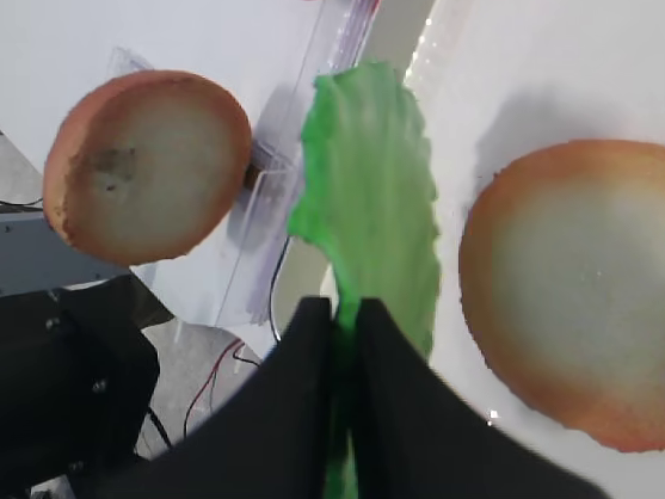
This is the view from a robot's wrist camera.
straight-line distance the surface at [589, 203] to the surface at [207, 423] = 14.9 centimetres.
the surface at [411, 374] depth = 8.8 centimetres.
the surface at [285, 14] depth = 28.1 centimetres.
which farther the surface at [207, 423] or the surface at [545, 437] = The surface at [545, 437].
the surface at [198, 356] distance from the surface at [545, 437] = 159.9 centimetres.
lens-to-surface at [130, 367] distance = 38.9 centimetres.
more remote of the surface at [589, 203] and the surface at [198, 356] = The surface at [198, 356].
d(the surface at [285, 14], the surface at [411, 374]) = 23.7 centimetres.
